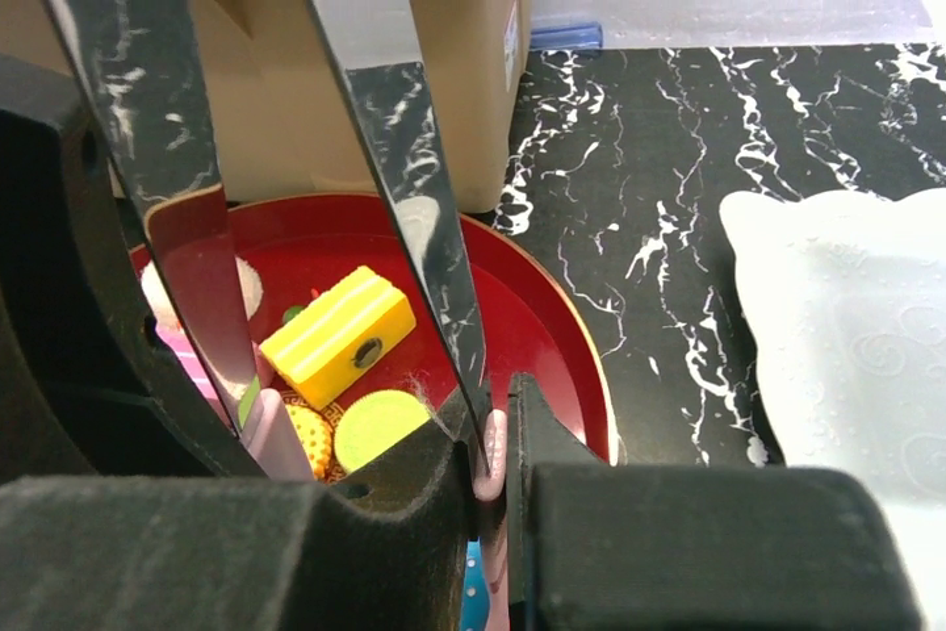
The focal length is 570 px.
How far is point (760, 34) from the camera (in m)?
0.440
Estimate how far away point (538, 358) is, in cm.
28.2
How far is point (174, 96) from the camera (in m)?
0.094
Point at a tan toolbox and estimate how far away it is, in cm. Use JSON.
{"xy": [289, 154], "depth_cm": 31.0}
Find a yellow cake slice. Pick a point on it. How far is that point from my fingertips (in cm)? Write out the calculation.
Where the fingertips would meet: at (495, 389), depth ≈ 14.9 cm
Yellow cake slice: at (355, 321), depth ≈ 26.7 cm
Ahead = object depth - fingertip depth = 26.7 - 14.9 = 11.8 cm
Right of the fingertips ≈ -7.2 cm
Down from the fingertips ≈ -1.8 cm
Distance = √(ahead² + right² + down²) = √(11.8² + (-7.2)² + (-1.8)²) = 13.9 cm
